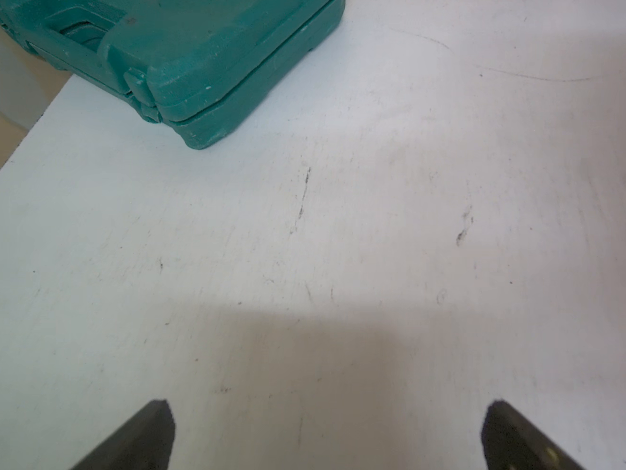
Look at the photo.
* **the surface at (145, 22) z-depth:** 20.3 centimeters
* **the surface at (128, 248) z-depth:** 19.3 centimeters
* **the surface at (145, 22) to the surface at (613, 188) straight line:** 29.2 centimeters
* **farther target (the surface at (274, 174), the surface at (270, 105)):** the surface at (270, 105)
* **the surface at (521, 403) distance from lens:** 12.9 centimeters
